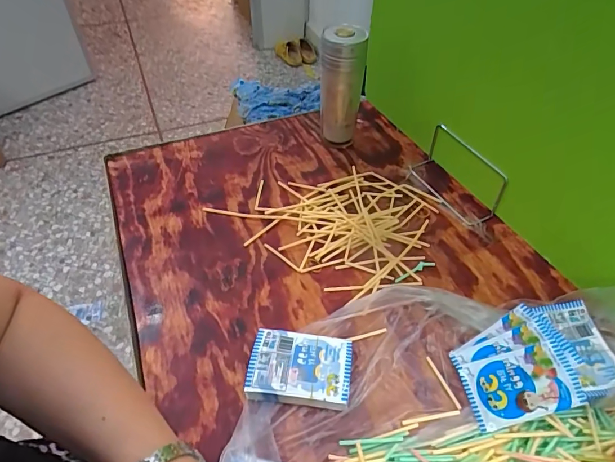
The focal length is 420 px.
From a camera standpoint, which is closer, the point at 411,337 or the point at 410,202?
the point at 411,337

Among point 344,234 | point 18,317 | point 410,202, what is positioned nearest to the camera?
point 18,317

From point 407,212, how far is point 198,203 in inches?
12.25

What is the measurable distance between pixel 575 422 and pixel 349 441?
0.720ft

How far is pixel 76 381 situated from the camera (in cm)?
30.0

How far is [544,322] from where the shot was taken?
456 mm

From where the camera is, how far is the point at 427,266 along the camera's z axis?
550 millimetres

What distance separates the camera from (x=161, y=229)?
1.978 ft

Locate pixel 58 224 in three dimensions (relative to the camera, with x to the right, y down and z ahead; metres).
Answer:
(-0.844, -0.022, 1.454)

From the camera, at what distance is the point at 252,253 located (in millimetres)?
576

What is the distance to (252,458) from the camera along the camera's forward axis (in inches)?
15.71

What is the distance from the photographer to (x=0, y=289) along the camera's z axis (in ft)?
1.073

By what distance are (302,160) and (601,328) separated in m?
0.471

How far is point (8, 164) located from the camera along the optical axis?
167.8cm

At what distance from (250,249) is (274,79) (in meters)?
1.571

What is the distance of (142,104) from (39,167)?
53.0 centimetres

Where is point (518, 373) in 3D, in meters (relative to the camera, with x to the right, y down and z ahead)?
(0.214, 0.145, 0.421)

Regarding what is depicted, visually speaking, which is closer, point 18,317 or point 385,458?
point 18,317

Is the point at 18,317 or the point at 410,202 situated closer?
the point at 18,317

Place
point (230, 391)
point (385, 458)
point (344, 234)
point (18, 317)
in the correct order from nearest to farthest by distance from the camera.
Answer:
1. point (18, 317)
2. point (385, 458)
3. point (230, 391)
4. point (344, 234)

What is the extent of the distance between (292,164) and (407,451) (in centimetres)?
45.3

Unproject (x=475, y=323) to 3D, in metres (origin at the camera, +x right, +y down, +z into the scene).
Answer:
(0.193, 0.106, 0.478)

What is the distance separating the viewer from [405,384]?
44.6 centimetres
